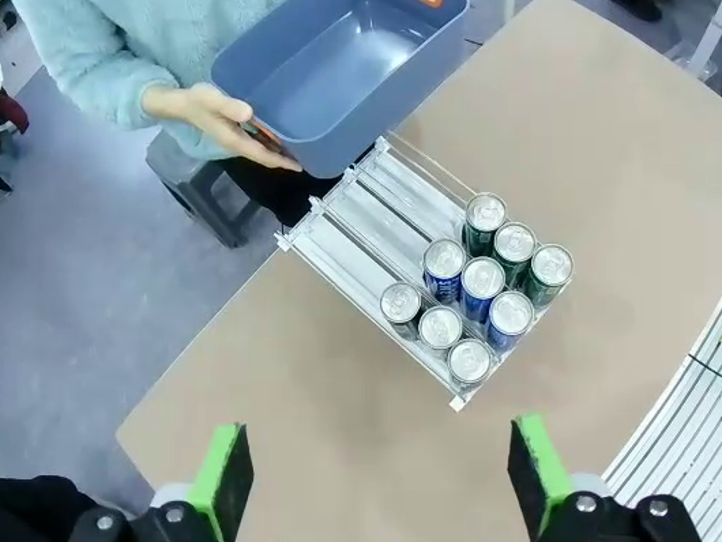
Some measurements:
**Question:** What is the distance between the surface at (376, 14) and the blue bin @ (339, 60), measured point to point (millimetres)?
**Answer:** 89 mm.

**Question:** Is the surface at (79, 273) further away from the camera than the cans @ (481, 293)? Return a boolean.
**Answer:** True

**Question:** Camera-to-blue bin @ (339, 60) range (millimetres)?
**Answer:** 612 mm.

